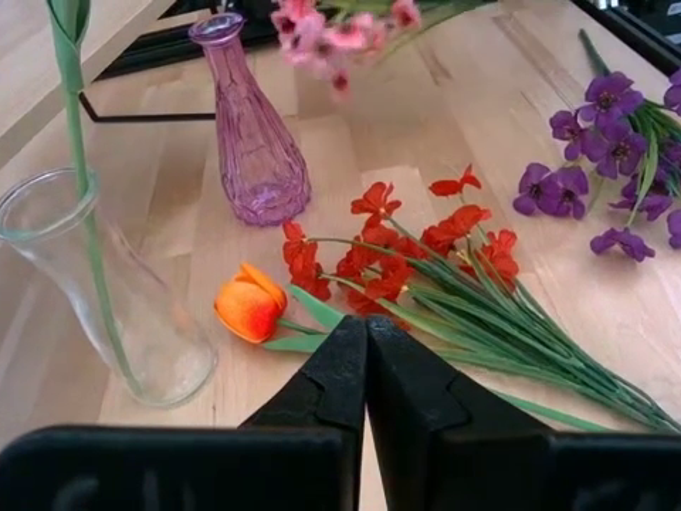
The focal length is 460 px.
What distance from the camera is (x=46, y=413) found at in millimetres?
275

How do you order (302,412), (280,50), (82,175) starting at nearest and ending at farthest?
(302,412)
(82,175)
(280,50)

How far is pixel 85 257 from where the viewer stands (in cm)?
19.0

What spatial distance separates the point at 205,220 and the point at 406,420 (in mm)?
337

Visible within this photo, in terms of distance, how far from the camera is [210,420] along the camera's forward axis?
260mm

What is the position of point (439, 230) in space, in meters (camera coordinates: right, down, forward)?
(0.061, -0.015, 0.293)

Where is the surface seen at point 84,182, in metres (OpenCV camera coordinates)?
(-0.105, -0.030, 0.181)

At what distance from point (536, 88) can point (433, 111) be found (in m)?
0.097

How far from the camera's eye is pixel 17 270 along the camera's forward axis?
14.45 inches

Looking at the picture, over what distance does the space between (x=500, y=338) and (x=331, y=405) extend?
218 millimetres

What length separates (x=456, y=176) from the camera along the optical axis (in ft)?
1.218

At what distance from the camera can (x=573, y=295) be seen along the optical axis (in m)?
0.286

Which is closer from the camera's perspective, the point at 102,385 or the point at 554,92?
the point at 102,385

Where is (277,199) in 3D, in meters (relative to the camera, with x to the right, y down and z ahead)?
(-0.049, -0.043, 0.352)

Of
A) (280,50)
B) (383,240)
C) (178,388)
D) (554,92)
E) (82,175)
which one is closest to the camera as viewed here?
(82,175)

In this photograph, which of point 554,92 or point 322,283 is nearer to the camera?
point 322,283

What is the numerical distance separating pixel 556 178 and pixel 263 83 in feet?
1.122

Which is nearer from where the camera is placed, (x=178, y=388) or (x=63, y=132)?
(x=178, y=388)

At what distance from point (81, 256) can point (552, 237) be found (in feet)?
0.931

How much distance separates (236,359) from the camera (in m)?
0.285

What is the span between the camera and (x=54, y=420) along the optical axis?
0.270 m

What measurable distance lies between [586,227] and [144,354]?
29.3cm

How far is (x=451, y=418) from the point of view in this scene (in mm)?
62
